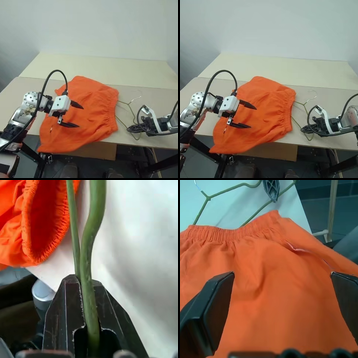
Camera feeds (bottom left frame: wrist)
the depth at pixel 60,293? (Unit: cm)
7.1 cm
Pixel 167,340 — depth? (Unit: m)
0.117 m
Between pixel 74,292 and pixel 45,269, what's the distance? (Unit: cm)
11.9 cm
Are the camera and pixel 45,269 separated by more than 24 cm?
no
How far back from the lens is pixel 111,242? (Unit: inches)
4.9 in
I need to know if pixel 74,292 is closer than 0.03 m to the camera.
no
